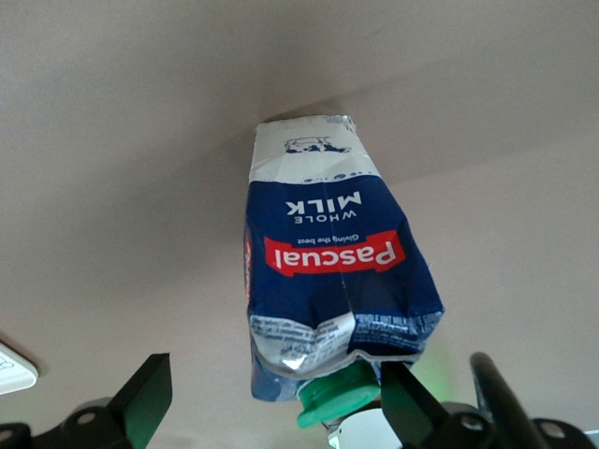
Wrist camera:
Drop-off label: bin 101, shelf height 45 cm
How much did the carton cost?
Can't tell from the photo

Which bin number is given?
Bin 101

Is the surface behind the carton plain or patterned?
Plain

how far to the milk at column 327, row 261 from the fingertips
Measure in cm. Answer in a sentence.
Measured from the fingertips, the milk at column 327, row 261 is 5.6 cm away.

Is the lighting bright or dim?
Fairly dim

